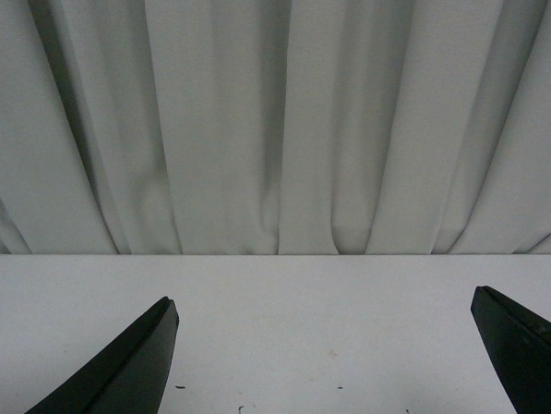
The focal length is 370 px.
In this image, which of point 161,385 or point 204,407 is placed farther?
point 204,407

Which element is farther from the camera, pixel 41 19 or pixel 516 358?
pixel 41 19

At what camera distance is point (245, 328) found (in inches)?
16.71

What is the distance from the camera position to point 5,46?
379 millimetres

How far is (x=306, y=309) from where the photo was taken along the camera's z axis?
449mm

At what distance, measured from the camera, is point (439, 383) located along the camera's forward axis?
35.9 centimetres

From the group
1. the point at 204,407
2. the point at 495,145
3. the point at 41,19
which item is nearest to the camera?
the point at 204,407

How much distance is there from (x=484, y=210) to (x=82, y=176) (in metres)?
0.524

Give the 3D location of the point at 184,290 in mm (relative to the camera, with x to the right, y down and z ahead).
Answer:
(-119, 109, 479)

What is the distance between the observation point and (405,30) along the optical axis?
14.96 inches

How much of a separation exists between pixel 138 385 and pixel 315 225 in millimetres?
430

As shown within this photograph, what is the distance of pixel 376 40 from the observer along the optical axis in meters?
0.382

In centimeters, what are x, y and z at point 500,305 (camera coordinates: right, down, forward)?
(5.4, 2.4, 8.7)

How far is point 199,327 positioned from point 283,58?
0.314 m

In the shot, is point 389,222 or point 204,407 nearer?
point 204,407

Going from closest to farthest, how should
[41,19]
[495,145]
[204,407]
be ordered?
[204,407], [41,19], [495,145]

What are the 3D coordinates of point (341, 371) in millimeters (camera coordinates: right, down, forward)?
(67, 170, 372)

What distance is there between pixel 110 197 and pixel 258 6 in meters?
0.303

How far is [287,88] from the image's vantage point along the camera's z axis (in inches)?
15.10

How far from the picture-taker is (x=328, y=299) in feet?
1.516

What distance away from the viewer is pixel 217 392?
0.354 metres

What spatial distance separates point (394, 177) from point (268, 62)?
20.0cm

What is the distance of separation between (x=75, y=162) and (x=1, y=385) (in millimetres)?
254
